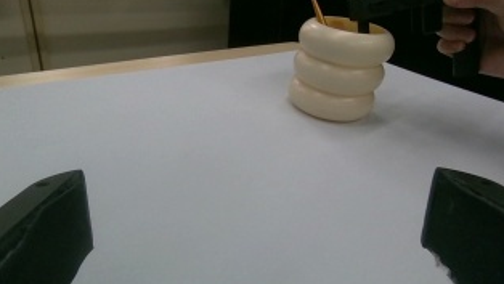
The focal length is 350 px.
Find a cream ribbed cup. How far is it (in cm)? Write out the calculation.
Pixel: (341, 56)
Edges: (295, 59), (381, 79)
Size in the image = √((381 - 295)² + (79 - 59)²) = 88 px
True size ≈ 9.5 cm
Distance from the camera = focal length × true size / size in the image = 350 × 9.5 / 88 = 37.8 cm
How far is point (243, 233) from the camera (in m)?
0.238
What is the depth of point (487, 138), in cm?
40.1
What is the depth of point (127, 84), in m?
0.430
